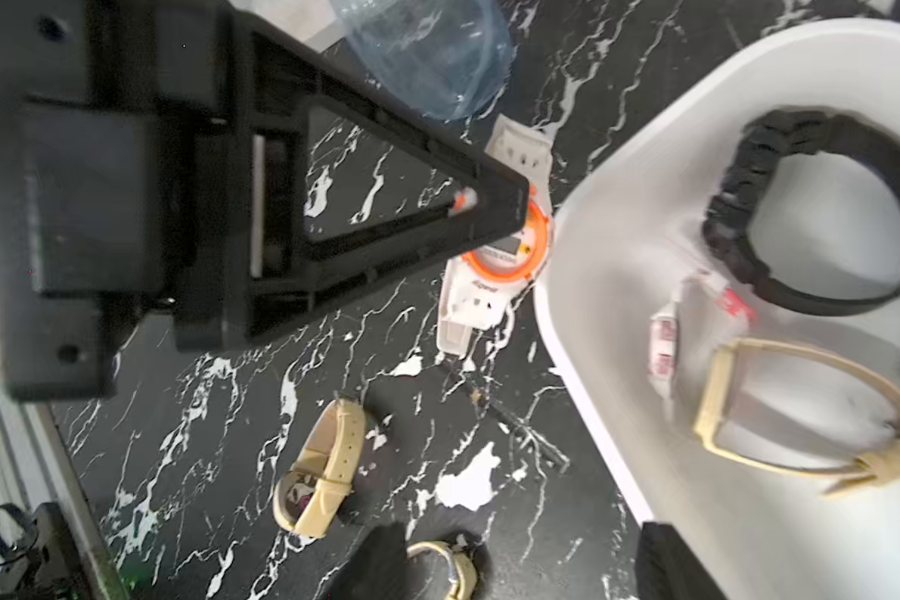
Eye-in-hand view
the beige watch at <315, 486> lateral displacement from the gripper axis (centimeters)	left by 12
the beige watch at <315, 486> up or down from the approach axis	down
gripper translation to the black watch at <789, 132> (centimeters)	right by 10, up by 4 and forward by 14
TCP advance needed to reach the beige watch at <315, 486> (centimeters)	14
